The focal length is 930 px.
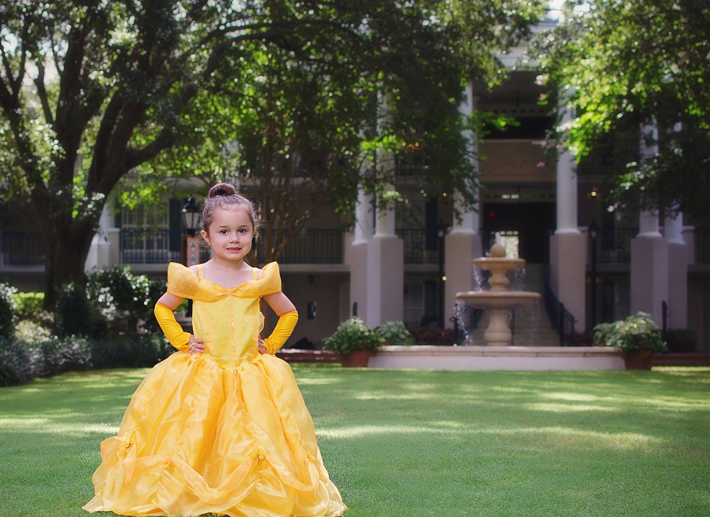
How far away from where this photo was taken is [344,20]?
58.9 ft

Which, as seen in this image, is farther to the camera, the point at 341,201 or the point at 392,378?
the point at 341,201

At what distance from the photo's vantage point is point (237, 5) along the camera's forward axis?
66.3 ft

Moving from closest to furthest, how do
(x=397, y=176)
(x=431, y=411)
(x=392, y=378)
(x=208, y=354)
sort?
1. (x=208, y=354)
2. (x=431, y=411)
3. (x=392, y=378)
4. (x=397, y=176)

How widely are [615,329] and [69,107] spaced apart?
1266 centimetres

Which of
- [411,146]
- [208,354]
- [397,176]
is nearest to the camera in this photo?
[208,354]

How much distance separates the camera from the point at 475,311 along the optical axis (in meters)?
27.7

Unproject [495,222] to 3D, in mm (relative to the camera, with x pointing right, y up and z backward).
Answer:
(5248, 1320, -35276)

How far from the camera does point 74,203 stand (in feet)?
58.5

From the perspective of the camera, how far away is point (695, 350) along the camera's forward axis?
27810 mm

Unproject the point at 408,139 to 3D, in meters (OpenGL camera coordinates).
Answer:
(1.19, 2.66, -21.09)

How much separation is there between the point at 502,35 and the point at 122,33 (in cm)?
868

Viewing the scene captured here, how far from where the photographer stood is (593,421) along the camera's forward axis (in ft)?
30.7

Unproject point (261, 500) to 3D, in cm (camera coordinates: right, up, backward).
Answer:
(-46, -118, -443)

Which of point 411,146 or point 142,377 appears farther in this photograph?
point 411,146

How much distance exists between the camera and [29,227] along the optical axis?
35263 mm

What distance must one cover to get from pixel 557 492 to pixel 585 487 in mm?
270

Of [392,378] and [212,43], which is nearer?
[392,378]

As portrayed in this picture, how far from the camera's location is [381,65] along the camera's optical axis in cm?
1793

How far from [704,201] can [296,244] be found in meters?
15.1

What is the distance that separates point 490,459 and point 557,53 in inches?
659

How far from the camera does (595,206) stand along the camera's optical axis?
3369 cm

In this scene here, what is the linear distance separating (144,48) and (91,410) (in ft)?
27.5
